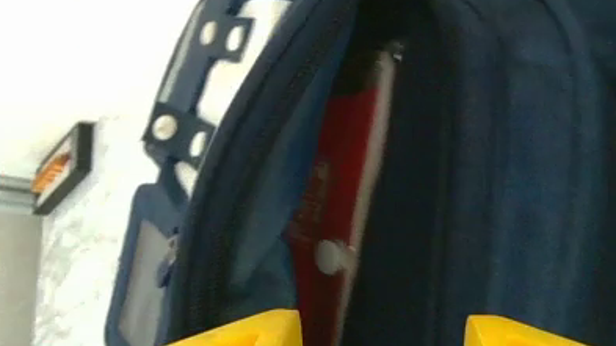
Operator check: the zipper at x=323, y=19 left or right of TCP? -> left
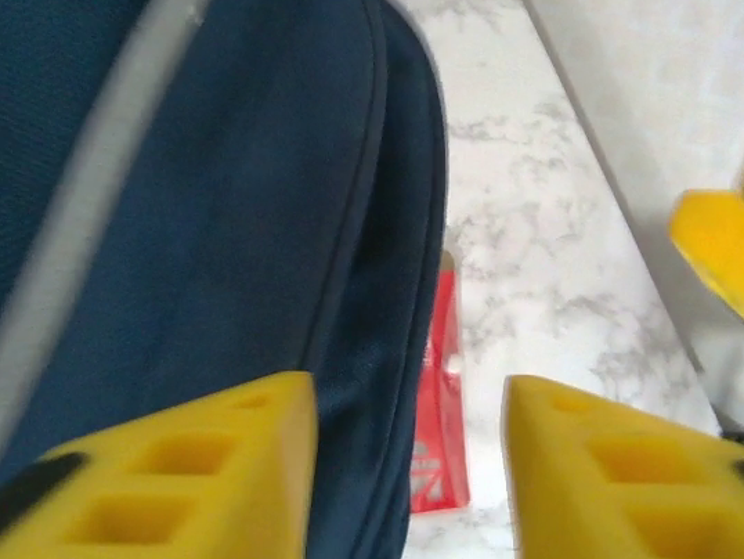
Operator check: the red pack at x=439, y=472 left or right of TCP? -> right
